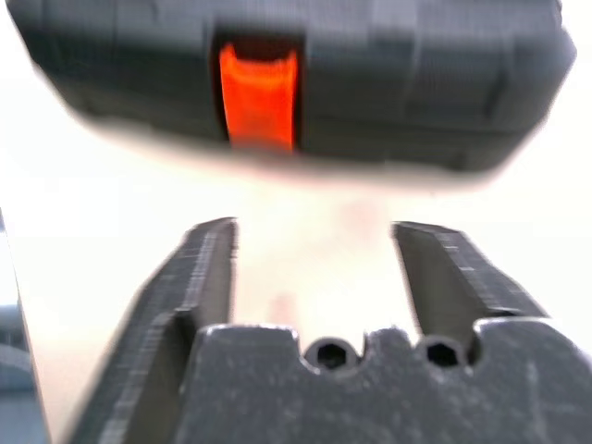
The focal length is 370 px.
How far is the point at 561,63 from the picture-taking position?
129 mm

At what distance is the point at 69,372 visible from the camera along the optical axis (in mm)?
124

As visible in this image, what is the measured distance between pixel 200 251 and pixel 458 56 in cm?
11.2

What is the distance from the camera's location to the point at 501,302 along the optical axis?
0.065 meters

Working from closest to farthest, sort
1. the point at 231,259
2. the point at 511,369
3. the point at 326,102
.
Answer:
1. the point at 511,369
2. the point at 231,259
3. the point at 326,102

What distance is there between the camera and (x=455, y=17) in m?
0.129

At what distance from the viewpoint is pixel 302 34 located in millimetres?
127

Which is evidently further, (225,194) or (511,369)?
(225,194)

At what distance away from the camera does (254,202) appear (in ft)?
0.540

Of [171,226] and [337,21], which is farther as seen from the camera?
[171,226]

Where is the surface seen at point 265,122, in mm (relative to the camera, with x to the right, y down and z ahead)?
(-12, -40, 150)

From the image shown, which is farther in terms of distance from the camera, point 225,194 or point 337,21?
point 225,194

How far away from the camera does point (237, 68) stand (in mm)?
134

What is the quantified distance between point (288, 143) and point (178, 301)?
0.106 meters

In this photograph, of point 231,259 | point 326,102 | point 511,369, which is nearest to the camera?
point 511,369

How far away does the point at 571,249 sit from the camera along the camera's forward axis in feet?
0.516

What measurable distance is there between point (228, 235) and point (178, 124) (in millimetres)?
87

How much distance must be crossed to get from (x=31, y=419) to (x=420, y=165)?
19.8 cm

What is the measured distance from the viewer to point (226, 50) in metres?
0.134

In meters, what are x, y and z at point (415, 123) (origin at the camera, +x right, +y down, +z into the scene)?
(0.048, -0.038, 0.145)

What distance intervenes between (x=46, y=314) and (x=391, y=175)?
0.156m

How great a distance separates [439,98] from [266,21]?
0.069m

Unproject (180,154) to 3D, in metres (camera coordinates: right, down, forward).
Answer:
(-0.056, -0.033, 0.183)
